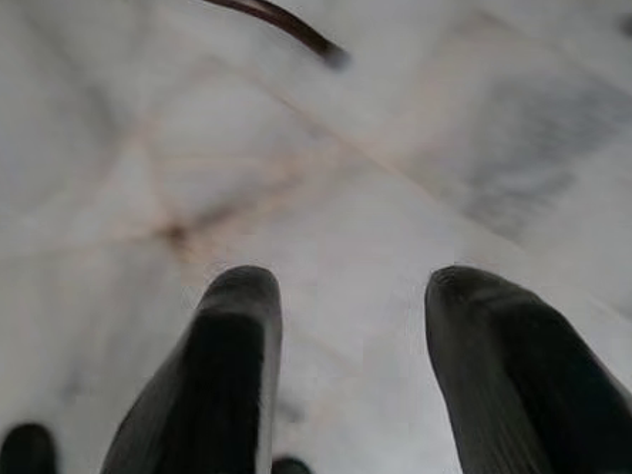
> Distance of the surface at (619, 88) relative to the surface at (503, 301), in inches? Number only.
35.1
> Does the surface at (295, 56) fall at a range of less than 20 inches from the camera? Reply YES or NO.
NO
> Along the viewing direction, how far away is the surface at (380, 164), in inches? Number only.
29.3
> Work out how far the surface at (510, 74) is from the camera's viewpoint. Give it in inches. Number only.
32.8
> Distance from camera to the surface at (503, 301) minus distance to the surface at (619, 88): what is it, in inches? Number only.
-30.1
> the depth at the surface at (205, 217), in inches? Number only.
28.3
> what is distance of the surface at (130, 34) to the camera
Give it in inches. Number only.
32.5
